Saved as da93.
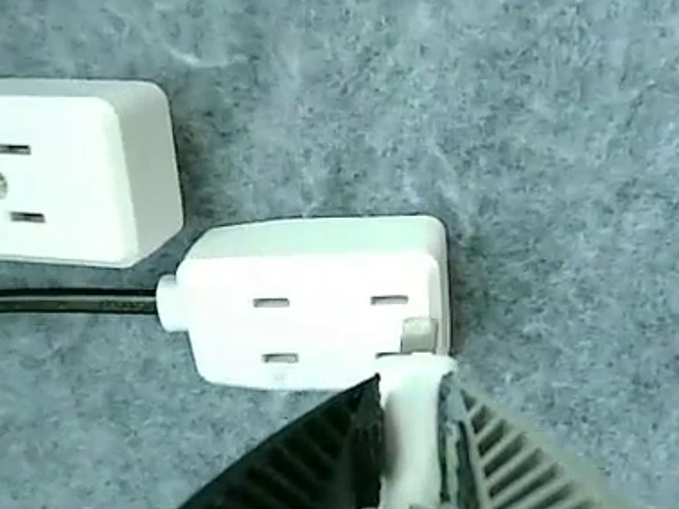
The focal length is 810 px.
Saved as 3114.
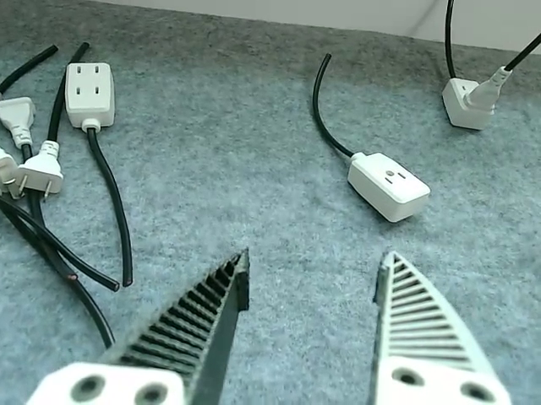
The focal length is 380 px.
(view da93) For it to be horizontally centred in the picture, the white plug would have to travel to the right.
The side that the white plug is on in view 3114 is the right.
